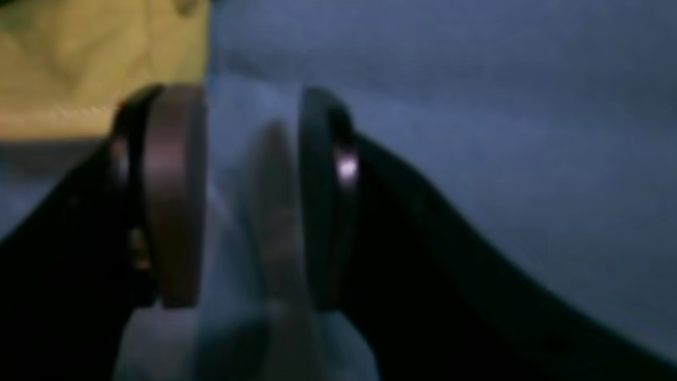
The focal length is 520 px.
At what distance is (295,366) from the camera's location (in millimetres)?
136

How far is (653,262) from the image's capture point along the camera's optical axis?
4.36 inches

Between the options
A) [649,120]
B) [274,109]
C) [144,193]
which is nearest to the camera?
[144,193]

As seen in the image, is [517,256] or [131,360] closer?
[517,256]

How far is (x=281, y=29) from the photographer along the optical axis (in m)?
0.13

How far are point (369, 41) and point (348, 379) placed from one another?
0.268 ft

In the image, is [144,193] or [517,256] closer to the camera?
[144,193]

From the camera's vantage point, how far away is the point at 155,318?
148 mm

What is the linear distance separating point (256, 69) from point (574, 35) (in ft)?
0.24

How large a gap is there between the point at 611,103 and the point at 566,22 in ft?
0.06

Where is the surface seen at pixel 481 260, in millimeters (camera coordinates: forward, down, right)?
(72, 9, 18)

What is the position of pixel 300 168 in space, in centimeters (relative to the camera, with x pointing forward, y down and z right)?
(12.1, -0.5, -0.9)

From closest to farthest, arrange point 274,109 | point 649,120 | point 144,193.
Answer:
point 144,193, point 649,120, point 274,109

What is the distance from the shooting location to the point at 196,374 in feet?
0.48

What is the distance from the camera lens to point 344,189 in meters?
0.09

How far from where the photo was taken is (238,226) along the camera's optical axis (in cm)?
13.8

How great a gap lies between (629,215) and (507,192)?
0.85 inches

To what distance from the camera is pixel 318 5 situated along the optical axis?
0.13 m

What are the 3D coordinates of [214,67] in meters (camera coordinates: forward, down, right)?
(0.133, -0.033, -0.033)

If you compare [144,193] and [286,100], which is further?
[286,100]

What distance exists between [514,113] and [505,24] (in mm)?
19

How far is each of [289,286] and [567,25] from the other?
86 mm

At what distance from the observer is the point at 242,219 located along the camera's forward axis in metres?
0.14
